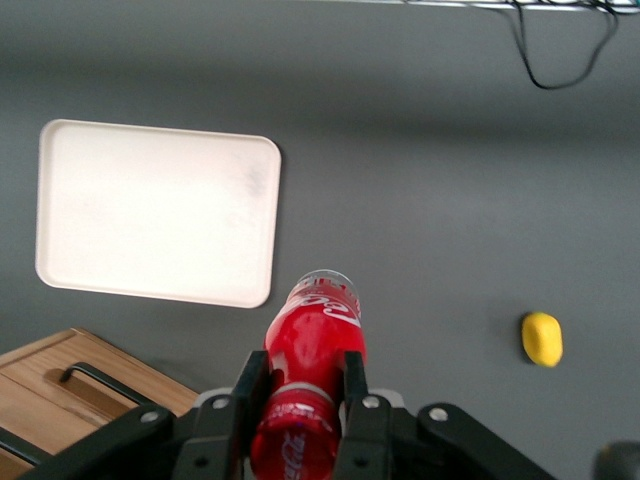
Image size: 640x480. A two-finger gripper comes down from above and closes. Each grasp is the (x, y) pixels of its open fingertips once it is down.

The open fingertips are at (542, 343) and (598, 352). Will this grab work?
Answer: No

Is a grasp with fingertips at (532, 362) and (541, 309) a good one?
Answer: Yes

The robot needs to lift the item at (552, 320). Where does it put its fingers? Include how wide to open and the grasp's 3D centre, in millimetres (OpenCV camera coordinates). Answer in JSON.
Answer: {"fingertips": [[521, 357], [557, 317]], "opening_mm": 83, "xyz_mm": [332, 150, 591]}

